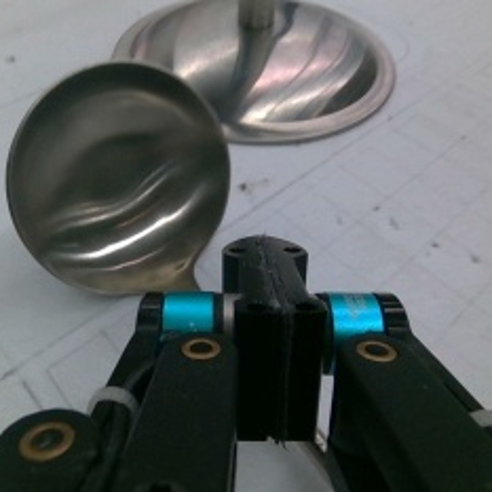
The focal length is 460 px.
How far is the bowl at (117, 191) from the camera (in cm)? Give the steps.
Physical size ≈ 6.8 cm
Opposite edges: (118, 64), (118, 294)
Size in the image = 294 - 64 = 230 px
Distance = focal length × physical size / size in the image = 460 × 6.8 / 230 = 13.6 cm
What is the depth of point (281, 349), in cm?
7.4
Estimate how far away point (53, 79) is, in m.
0.231
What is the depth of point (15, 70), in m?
0.236
